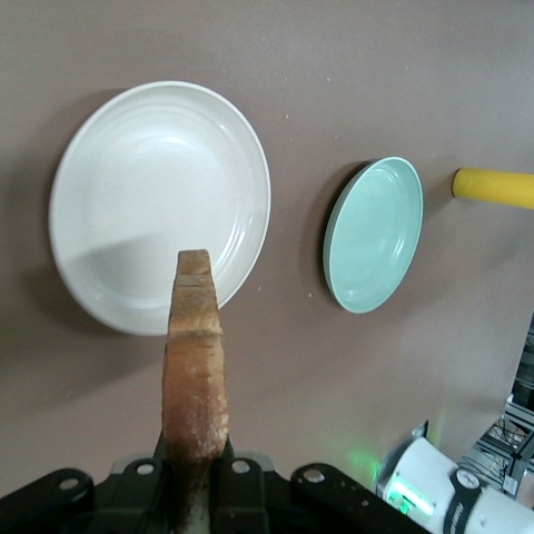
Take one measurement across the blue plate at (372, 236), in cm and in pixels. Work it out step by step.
Real size ≈ 20.3 cm
Edge pixels: (352, 312), (393, 157)
Size in the image = √((393 - 352)² + (312 - 157)²) = 160 px
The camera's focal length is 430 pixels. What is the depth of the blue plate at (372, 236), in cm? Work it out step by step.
Distance from the camera = focal length · real size / size in the image = 430 · 20.3 / 160 = 54.6 cm
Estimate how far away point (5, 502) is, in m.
0.102
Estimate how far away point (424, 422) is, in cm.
93.4
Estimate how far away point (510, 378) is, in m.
1.332
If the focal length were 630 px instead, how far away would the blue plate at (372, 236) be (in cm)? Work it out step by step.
Distance from the camera = focal length · real size / size in the image = 630 · 20.3 / 160 = 79.9 cm
